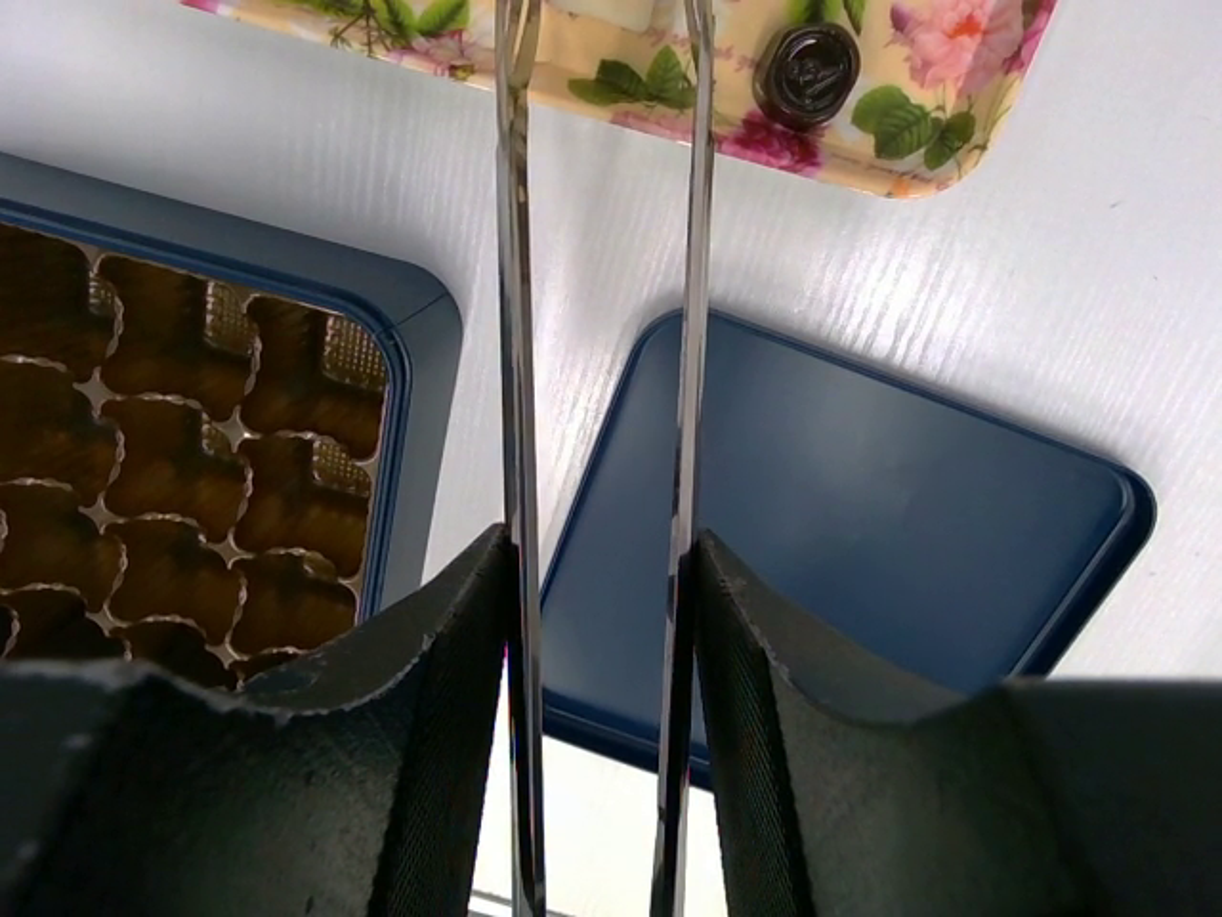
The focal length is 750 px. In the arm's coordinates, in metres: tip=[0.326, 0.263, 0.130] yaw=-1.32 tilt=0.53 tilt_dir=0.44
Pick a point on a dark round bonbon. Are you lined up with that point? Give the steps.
Dark round bonbon: pixel (806, 73)
Spot straight below the gripper: (642, 395)
Offset right in the picture ~ 0.043 m
Offset up in the picture ~ 0.097 m
Picture right, in the arm's axes = (cos(yaw), sin(yaw)) = (cos(-1.32), sin(-1.32)) = (0.248, -0.969)
Picture up, in the arm's axes = (-sin(yaw), cos(yaw)) = (0.969, 0.248)
Move = offset right * picture right + offset up * picture up = 0.043 * (0.248, -0.969) + 0.097 * (0.969, 0.248) = (0.105, -0.018) m
New position = tip + move = (0.326, 0.263) + (0.105, -0.018) = (0.431, 0.245) m
Distance to move = sqrt(0.105**2 + (-0.018)**2) = 0.107 m
Lined up (within 0.02 m)? 0.107 >= 0.02, so no
